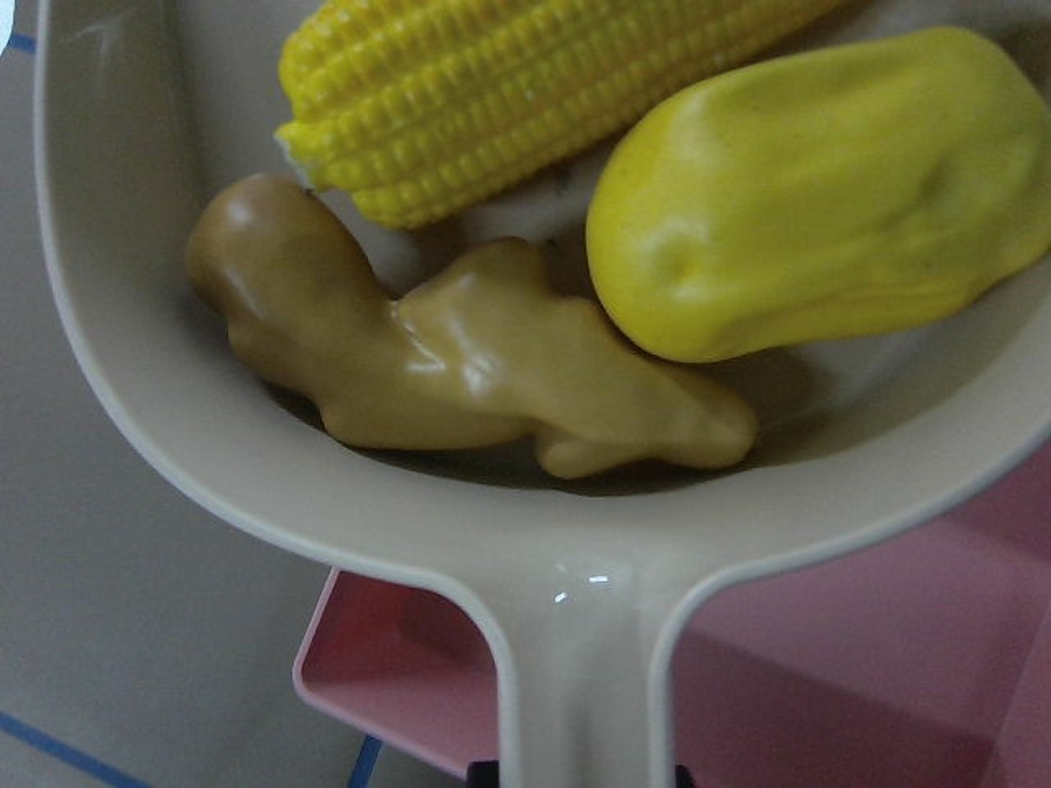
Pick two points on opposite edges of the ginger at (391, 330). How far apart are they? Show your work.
Physical size ≈ 12.9 cm
Endpoints: (189, 278), (756, 426)
Size in the image = √((756 - 189)² + (426 - 278)²) = 586 px
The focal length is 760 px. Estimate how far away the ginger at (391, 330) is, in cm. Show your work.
Depth = focal length × physical size / size in the image = 760 × 12.9 / 586 = 16.7 cm
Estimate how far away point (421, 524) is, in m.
0.148
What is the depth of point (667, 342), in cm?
14.6
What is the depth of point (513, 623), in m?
0.131
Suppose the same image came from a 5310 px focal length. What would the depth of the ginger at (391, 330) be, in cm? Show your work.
Depth = focal length × physical size / size in the image = 5310 × 12.9 / 586 = 116.9 cm
